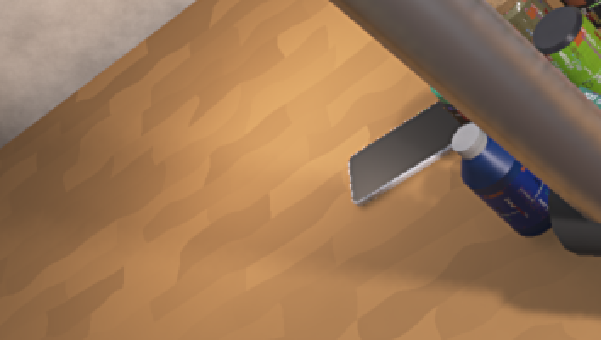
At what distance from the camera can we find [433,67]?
88.4 centimetres

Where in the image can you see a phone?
(401, 153)

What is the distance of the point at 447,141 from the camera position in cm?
146.0

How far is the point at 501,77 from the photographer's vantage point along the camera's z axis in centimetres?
89.8

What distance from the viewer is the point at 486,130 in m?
0.941

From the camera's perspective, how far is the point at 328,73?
5.553 feet

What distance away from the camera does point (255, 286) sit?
5.100 ft

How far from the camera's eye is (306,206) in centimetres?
157.4
